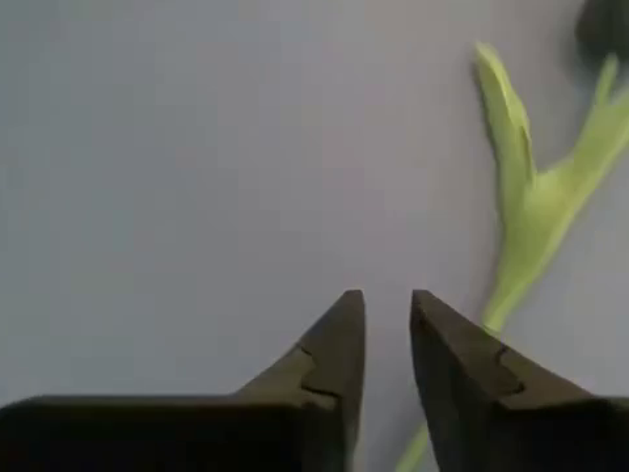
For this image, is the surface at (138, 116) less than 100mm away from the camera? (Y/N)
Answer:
N
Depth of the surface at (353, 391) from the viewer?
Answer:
66mm
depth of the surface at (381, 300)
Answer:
172mm
